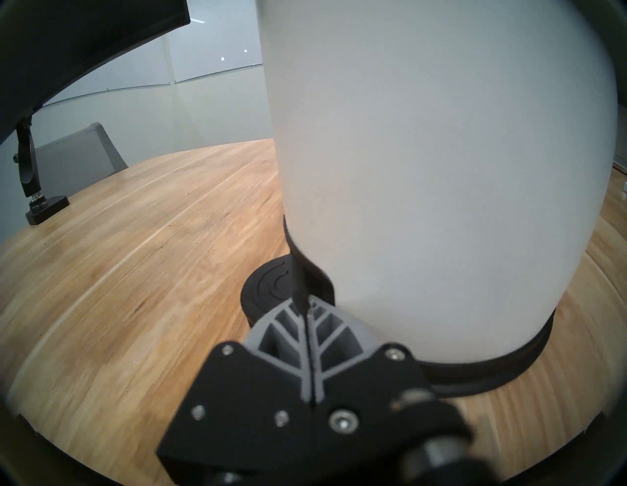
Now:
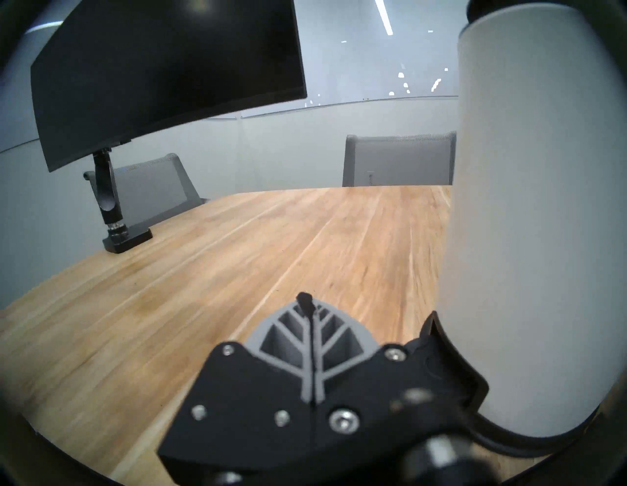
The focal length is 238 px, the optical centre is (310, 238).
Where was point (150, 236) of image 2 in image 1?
[67, 203]
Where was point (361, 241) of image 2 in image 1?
[273, 176]
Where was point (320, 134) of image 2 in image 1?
[261, 94]
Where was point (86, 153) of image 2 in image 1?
[10, 130]
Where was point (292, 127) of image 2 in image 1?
[230, 88]
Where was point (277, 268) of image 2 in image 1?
[178, 207]
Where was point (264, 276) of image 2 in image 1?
[162, 216]
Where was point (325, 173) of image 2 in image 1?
[269, 135]
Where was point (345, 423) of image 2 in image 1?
on the gripper
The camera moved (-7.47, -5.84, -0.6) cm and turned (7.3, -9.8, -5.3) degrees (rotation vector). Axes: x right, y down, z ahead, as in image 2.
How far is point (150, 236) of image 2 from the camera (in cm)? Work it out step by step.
Match in image 1: (67, 203)
Lens distortion: too large to triangulate
Depth by eye ~ 54.3 cm
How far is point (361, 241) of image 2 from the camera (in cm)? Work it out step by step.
Match in image 1: (273, 176)
Lens distortion: small
Corrected for the turn = (273, 176) rotated by (-7.3, 9.8, 5.3) degrees = (319, 207)
Disparity in x = 319 - 361 = -42 px
Pixels from centre = 319 - 310 = 9 px
Depth = (focal length * move right - pixels from centre * move ahead) / disparity = (238 * (-7.47) - 9 * (-0.6)) / (-42) = (-1777.86 - (-5.4)) / (-42) = -1772.46 / (-42) = 42.2 cm
